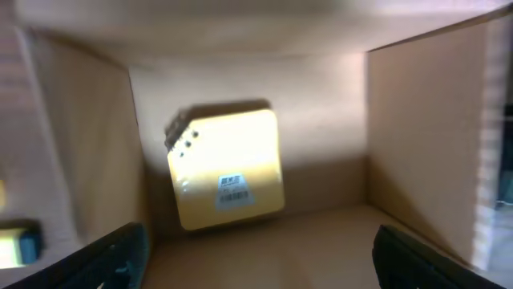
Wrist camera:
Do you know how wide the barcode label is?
Approximately 0.024 m

